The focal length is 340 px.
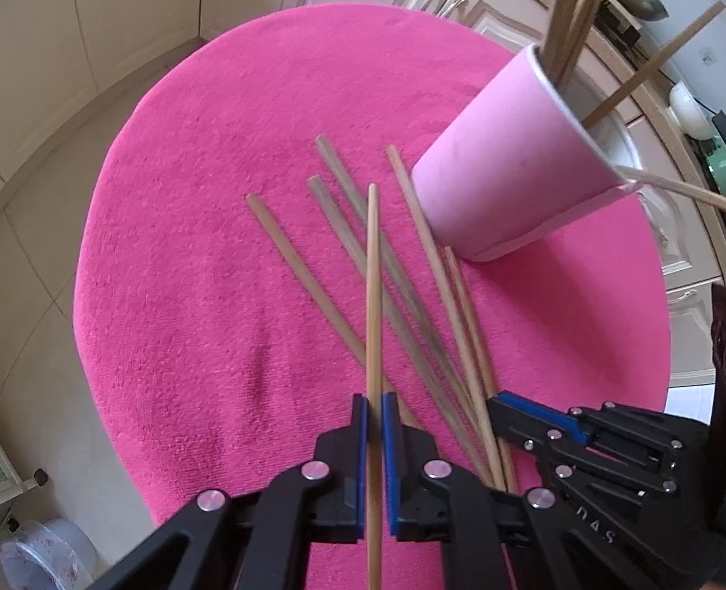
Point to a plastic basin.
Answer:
[42, 564]

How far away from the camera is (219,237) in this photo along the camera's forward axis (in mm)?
143

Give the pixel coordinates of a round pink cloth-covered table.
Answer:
[204, 281]

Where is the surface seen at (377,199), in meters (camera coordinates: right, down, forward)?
(0.007, -0.045, 0.154)

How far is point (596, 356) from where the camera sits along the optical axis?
215 millimetres

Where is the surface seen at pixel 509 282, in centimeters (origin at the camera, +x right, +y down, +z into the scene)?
(9.2, -0.9, 19.5)

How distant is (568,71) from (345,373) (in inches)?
7.23

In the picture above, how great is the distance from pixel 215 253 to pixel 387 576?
182 mm

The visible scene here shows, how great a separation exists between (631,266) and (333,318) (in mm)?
324

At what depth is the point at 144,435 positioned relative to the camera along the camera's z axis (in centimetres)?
11.1

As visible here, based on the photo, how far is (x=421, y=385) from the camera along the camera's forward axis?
0.158 meters

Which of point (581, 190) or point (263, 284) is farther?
point (263, 284)

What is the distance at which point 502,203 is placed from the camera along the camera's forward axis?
140 millimetres

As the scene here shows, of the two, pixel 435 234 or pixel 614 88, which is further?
pixel 614 88

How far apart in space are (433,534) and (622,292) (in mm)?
305

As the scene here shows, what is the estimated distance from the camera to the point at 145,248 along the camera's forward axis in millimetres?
130

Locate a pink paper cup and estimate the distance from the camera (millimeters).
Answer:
(515, 162), 120 millimeters

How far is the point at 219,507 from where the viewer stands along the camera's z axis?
6.0cm

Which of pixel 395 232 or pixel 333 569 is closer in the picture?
pixel 333 569

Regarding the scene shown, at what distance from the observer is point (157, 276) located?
13.0 cm
